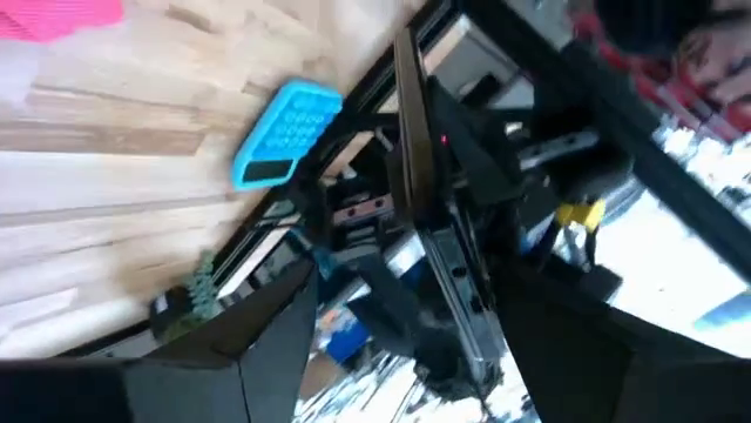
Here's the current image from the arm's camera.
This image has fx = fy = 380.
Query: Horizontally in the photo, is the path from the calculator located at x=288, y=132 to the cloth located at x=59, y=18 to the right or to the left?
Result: Left.
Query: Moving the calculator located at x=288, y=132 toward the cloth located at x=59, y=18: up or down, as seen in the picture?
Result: Up.
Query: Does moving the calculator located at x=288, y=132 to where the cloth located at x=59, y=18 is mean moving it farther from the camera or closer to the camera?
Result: Closer.
